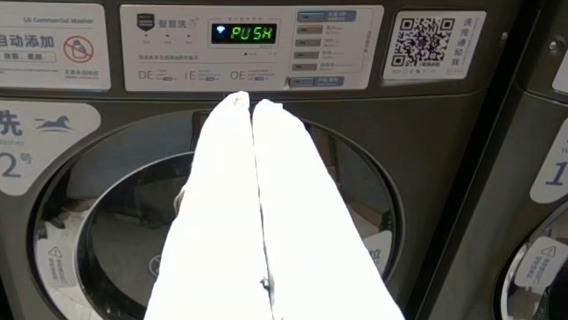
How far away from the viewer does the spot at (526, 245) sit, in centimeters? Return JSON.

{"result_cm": 87.2}

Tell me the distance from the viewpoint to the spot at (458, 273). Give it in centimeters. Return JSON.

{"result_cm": 93.6}

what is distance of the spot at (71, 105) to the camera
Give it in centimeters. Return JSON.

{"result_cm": 63.4}

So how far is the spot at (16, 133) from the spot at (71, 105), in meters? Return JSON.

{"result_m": 0.084}

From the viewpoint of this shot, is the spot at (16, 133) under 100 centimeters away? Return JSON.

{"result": true}

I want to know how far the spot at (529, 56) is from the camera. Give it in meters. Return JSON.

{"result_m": 0.723}

